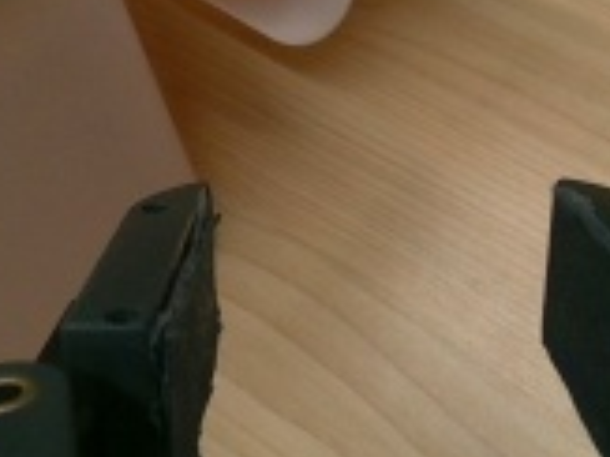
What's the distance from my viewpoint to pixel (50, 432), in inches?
Around 2.5 in
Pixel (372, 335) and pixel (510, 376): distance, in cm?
Around 3.9 cm
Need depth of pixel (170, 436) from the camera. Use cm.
Around 7.5 cm
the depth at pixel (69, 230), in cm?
Around 19.2 cm
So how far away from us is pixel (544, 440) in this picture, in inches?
Around 8.2 in
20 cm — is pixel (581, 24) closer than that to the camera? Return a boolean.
False
